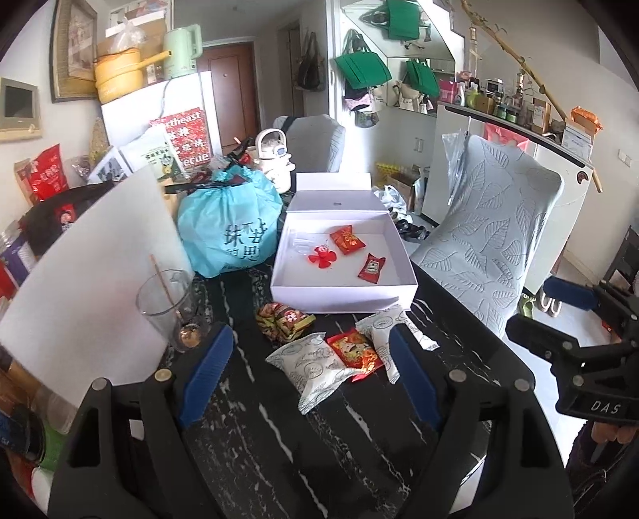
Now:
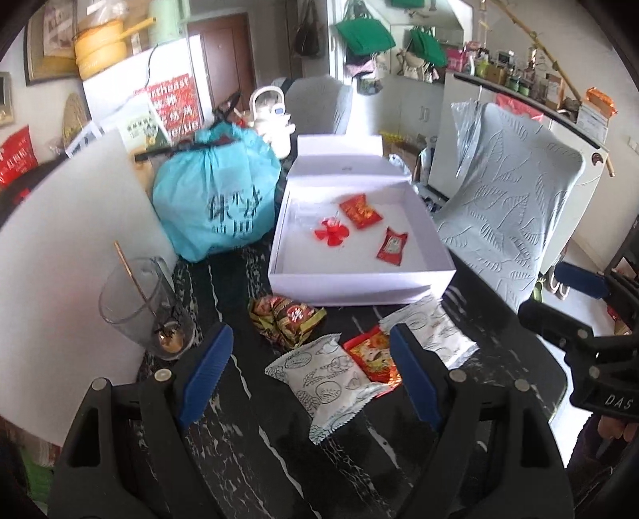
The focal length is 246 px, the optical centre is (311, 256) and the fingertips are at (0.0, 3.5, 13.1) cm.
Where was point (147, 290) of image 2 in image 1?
[175, 296]
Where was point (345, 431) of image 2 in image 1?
[327, 407]
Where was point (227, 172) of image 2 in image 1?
[240, 207]
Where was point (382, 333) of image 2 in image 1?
[357, 332]
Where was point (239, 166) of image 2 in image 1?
[249, 202]
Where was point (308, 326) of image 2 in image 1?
[300, 326]
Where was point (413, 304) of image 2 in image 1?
[383, 311]
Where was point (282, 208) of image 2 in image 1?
[282, 236]
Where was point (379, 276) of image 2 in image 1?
[358, 289]
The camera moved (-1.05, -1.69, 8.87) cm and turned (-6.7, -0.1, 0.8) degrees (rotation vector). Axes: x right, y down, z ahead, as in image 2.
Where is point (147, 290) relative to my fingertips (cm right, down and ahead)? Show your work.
Match in image 1: (175, 296)
Lens distortion: too large to triangulate
Depth ≈ 24.2 cm
Right of the camera ≈ -19.4 cm
Down from the camera ≈ 4.1 cm
Offset = (right, down, depth) - fingertips = (-19.4, 4.1, 24.2) - (0.0, 3.5, 13.1) = (-19.4, 0.6, 11.1) cm
Would the fingertips close on that exact spot? no
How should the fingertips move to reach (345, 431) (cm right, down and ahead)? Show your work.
Match in image 1: (327, 407)
Lens distortion: too large to triangulate
Depth ≈ 19.9 cm
Right of the camera ≈ 3.3 cm
Down from the camera ≈ 17.5 cm
Offset = (right, down, depth) - fingertips = (3.3, 17.5, 19.9) - (0.0, 3.5, 13.1) = (3.3, 14.0, 6.8) cm
Would the fingertips close on that exact spot? no
